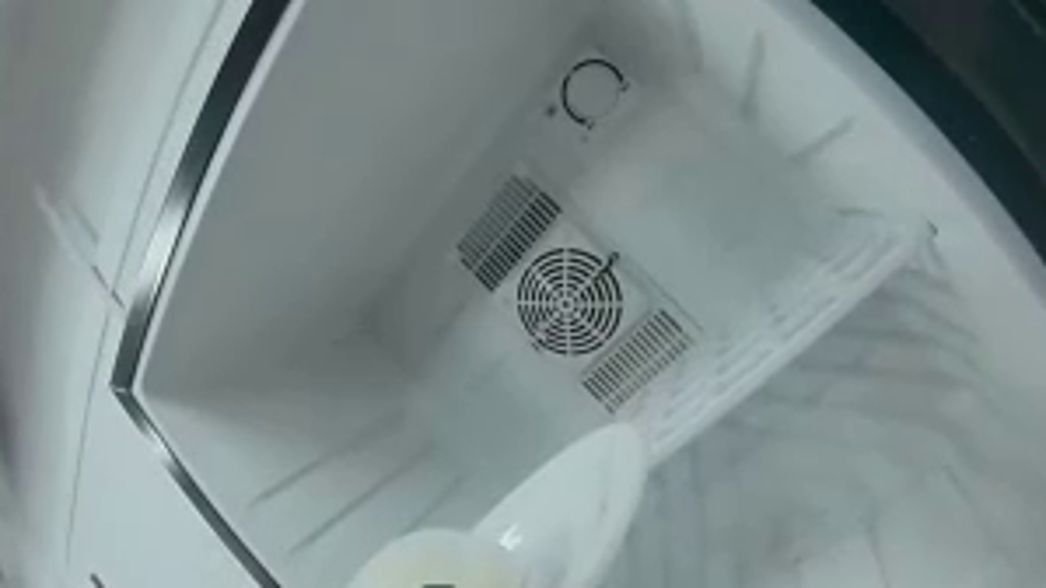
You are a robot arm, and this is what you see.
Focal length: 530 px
1. How wide is the fan grille located at x=571, y=292 from the gripper's point of view?
[A] 7.8cm
[B] 4.6cm
[C] 2.8cm
[D] 13.0cm
A
2. Compute the depth of the fan grille located at x=571, y=292 in camera coordinates.
[A] 39.1cm
[B] 56.6cm
A
